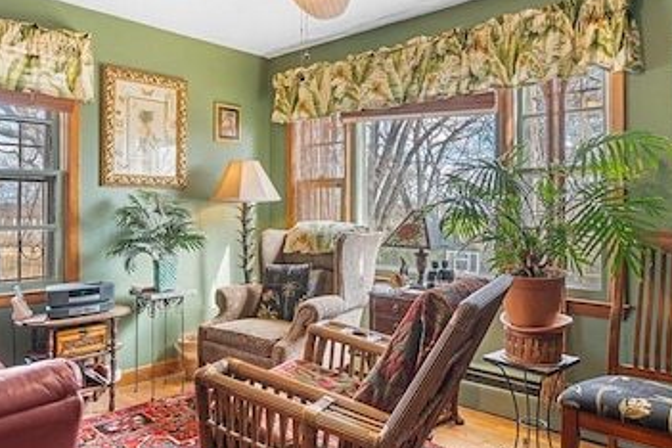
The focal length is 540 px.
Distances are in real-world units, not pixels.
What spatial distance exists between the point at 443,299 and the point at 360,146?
104 inches

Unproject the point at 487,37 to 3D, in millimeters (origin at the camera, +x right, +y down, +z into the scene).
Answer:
(886, -1100, 3153)

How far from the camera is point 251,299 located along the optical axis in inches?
143

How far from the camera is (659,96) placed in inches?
106

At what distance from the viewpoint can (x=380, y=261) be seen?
13.2 ft

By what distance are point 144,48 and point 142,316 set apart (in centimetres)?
192

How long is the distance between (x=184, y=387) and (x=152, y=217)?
1201 millimetres

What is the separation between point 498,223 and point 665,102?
1119 millimetres

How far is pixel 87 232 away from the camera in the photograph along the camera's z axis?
360 cm

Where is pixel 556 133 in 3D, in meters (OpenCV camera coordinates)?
(1.24, -0.52, 3.07)

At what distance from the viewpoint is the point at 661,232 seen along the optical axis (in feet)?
8.20

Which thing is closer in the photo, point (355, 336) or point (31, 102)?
point (355, 336)

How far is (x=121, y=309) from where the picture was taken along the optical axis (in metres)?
3.38

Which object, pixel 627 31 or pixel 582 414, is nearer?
pixel 582 414

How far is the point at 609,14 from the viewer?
8.81ft

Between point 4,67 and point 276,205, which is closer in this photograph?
point 4,67

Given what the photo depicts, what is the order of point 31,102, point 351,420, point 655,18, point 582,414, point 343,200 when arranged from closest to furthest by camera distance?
point 351,420
point 582,414
point 655,18
point 31,102
point 343,200

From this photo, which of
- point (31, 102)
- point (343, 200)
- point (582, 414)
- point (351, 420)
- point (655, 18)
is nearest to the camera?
point (351, 420)

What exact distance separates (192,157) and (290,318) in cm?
153

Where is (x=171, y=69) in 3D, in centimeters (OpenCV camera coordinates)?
(-123, -116, 399)

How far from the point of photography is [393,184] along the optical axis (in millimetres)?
3969

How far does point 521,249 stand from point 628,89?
1.17m

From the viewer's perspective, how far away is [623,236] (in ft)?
7.40
